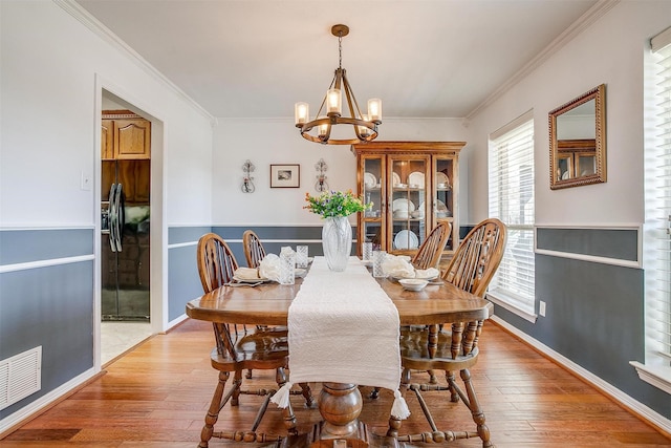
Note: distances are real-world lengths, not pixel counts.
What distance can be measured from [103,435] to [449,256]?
329cm

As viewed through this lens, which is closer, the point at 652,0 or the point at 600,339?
the point at 652,0

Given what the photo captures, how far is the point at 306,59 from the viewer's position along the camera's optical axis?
2674 mm

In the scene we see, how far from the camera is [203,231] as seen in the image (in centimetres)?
402

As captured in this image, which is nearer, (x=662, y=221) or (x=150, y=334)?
(x=662, y=221)

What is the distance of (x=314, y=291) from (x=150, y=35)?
2202mm

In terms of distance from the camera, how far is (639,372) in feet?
5.82

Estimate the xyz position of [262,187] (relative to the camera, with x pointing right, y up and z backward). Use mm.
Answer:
(-890, 448, -4199)

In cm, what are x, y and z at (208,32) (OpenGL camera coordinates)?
(-85, 128, -230)

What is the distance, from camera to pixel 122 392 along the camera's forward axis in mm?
2031

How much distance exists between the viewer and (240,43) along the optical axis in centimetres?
244

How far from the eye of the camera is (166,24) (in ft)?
7.30

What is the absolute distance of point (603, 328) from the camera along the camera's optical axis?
2.05 meters

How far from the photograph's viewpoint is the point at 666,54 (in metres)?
1.73

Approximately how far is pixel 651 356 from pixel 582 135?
1342 mm

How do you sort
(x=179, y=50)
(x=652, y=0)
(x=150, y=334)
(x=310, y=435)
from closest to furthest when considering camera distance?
(x=310, y=435) < (x=652, y=0) < (x=179, y=50) < (x=150, y=334)

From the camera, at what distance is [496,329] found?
10.6 ft

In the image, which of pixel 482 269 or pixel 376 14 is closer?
pixel 482 269

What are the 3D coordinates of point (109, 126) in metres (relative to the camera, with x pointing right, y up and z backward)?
(-2.22, 0.96, -3.38)

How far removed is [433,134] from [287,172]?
1835mm

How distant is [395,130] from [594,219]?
8.19ft

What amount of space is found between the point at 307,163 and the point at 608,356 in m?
3.27

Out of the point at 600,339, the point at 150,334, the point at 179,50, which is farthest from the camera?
the point at 150,334
